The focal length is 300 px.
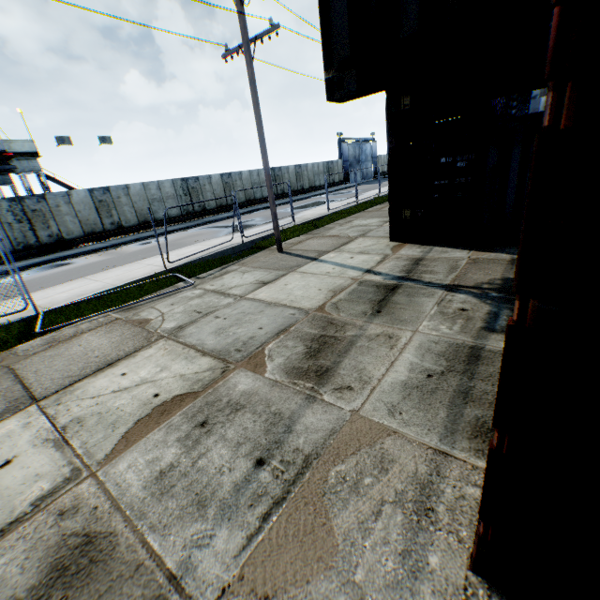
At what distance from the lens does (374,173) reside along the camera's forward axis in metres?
51.1

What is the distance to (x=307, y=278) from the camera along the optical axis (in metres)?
7.66

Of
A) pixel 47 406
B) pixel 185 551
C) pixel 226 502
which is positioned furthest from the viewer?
pixel 47 406

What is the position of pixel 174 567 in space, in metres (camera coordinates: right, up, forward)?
(-0.91, -1.95, 2.18)

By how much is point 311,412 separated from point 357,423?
53cm

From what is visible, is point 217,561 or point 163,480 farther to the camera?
point 163,480

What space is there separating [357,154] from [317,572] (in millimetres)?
50935

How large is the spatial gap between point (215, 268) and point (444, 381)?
327 inches

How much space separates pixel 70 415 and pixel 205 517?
8.75 feet

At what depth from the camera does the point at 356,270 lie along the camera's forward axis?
7.74 meters

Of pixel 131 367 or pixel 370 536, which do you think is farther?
pixel 131 367

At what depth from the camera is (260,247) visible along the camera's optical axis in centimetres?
1222

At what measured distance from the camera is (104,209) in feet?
67.7

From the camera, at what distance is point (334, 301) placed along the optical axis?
20.1ft

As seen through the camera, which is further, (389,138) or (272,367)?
(389,138)

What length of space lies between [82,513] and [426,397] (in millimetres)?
3515

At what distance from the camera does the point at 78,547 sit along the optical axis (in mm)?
2398

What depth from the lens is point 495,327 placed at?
4465 millimetres

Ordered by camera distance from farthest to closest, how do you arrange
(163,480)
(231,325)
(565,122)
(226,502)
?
(231,325)
(163,480)
(226,502)
(565,122)

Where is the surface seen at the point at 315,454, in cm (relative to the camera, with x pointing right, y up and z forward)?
(15, -149, 289)

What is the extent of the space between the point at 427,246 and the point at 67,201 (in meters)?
21.6

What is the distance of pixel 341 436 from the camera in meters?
3.04

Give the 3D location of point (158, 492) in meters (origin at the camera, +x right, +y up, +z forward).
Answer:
(-1.29, -1.76, 2.75)
